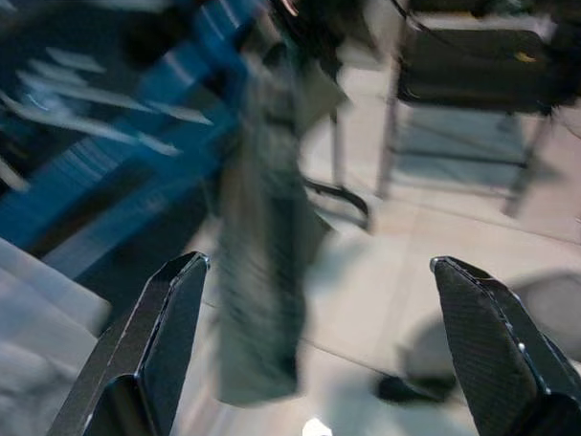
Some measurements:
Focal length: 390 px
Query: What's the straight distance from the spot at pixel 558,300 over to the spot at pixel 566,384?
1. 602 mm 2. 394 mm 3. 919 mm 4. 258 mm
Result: 2
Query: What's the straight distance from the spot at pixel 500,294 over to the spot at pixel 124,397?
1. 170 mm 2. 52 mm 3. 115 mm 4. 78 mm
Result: 4
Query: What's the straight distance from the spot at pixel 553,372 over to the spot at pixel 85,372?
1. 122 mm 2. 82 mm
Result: 2
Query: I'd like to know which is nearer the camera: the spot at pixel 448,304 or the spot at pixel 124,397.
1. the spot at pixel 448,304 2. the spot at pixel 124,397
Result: 2
